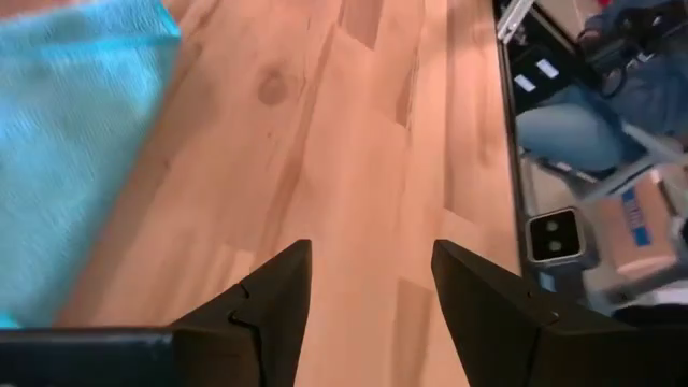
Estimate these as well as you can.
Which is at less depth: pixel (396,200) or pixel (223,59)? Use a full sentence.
Comparing how far pixel (396,200) and pixel (223,59) are from the camera, the nearer is pixel (223,59).
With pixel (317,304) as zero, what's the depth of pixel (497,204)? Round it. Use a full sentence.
The range offset of pixel (497,204) beyond pixel (317,304) is 14 cm.
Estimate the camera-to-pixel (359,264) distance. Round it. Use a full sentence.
From the lens, pixel (359,264) is about 21 cm away.
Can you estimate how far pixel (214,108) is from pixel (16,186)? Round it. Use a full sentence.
The segment joining pixel (16,186) and pixel (214,108) has a length of 9 cm.
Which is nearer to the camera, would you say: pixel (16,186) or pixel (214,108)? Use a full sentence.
The nearer to the camera, of pixel (16,186) and pixel (214,108), is pixel (16,186).
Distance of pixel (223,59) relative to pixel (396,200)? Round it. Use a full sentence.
Pixel (396,200) and pixel (223,59) are 14 cm apart.
